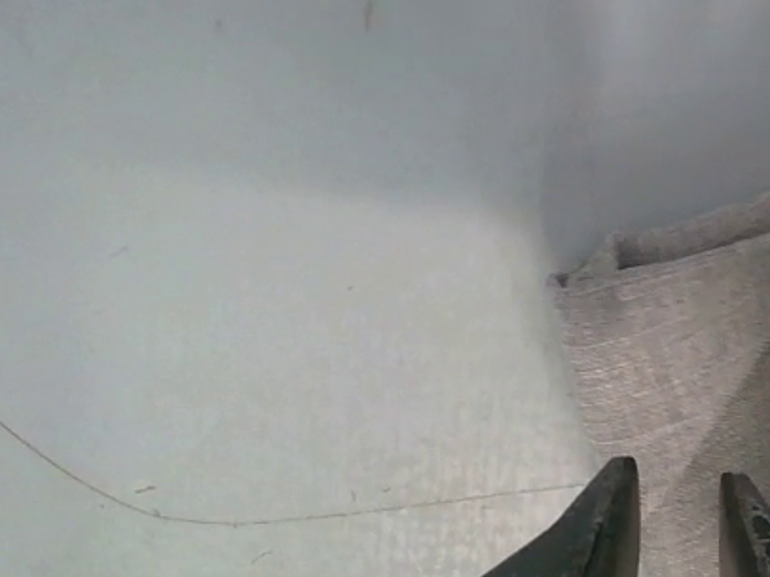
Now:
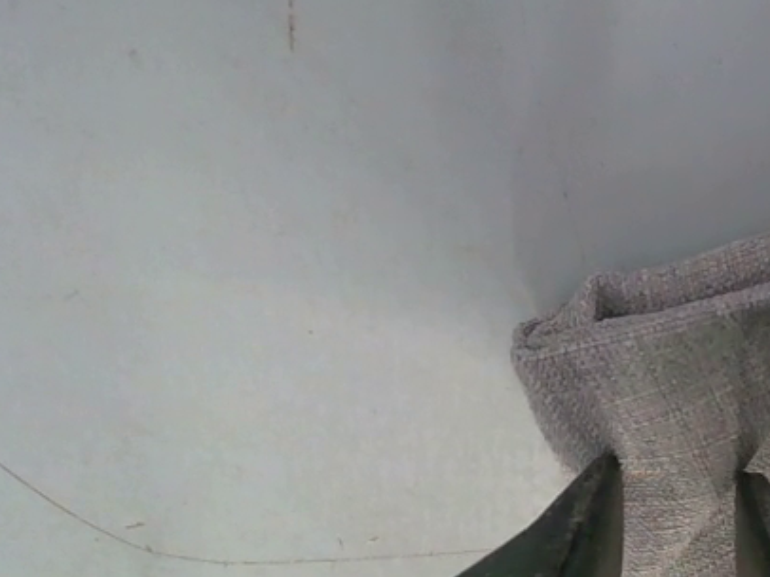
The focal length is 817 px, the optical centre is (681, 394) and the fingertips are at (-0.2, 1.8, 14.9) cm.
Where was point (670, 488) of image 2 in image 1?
[678, 409]
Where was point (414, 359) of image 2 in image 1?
[443, 311]
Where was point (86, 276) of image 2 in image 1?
[137, 232]
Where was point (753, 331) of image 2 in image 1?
[750, 272]
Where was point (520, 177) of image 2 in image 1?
[551, 146]
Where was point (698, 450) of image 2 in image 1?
[704, 370]
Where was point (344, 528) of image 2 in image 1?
[358, 481]
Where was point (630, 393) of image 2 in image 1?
[658, 322]
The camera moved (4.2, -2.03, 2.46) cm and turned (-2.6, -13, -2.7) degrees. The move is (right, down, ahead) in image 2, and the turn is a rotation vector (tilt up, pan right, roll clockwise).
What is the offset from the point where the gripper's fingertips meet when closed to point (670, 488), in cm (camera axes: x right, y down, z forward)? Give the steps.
In image 1: (678, 409)
Lens distortion: small
With the camera's turn undone = (678, 409) rotated by (2.6, 13, 2.7) degrees = (867, 376)
Disparity in x = 867 - 670 = 197 px
Pixels from centre = 867 - 681 = 186 px
Depth = (focal length * move right - pixels from centre * move ahead) / disparity = (817 * 4.2 - 186 * 2.46) / 197 = (3431.4 - 457.56) / 197 = 2973.84 / 197 = 15.1 cm
Right of the camera = (x - centre x) * depth / focal length = (670 - 681) * 15.1 / 817 = -0.2 cm
Down from the camera = (y - centre y) * depth / focal length = (488 - 394) * 15.1 / 817 = 1.7 cm
Offset = (right, down, depth) - fingertips = (-0.2, 1.7, 15.1) - (-0.2, 1.8, 14.9) = (0.0, -0.1, 0.2) cm
If I closed now, would that point be between the fingertips? yes
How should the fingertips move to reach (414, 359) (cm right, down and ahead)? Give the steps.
In image 1: (443, 311)
Lens distortion: small
With the camera's turn undone = (443, 311) rotated by (2.6, 13, 2.7) degrees = (639, 271)
Disparity in x = 639 - 414 = 225 px
Pixels from centre = 639 - 681 = -42 px
Depth = (focal length * move right - pixels from centre * move ahead) / disparity = (817 * 4.2 - (-42) * 2.46) / 225 = (3431.4 - (-103.32)) / 225 = 3534.72 / 225 = 15.7 cm
Right of the camera = (x - centre x) * depth / focal length = (414 - 681) * 15.7 / 817 = -5.1 cm
Down from the camera = (y - centre y) * depth / focal length = (359 - 394) * 15.7 / 817 = -0.7 cm
Offset = (right, down, depth) - fingertips = (-5.1, -0.7, 15.7) - (-0.2, 1.8, 14.9) = (-4.9, -2.5, 0.8) cm
If I closed now, would that point be between the fingertips? no
